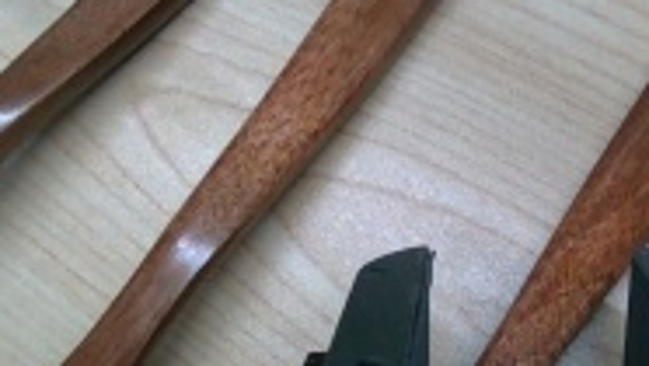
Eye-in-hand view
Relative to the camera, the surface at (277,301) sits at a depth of 121 millimetres.
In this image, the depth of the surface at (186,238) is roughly 119 millimetres.
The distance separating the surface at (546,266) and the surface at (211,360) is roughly 53 millimetres.
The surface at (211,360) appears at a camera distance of 120 millimetres.
